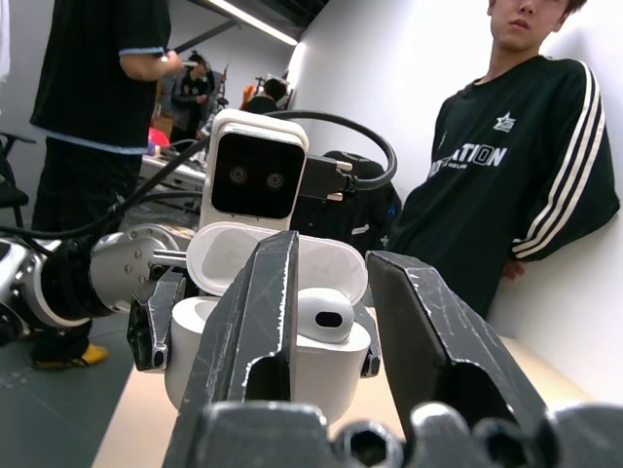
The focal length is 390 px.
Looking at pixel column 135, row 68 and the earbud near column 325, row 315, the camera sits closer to the earbud near column 325, row 315.
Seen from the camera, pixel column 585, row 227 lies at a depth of 82.3 cm.
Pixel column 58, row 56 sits 108.2 cm from the camera.
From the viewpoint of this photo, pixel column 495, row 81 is 96.9 cm away.
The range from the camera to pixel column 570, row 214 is 82.0 cm.
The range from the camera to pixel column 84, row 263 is 27.1 cm.
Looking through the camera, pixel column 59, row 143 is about 115.9 cm away.
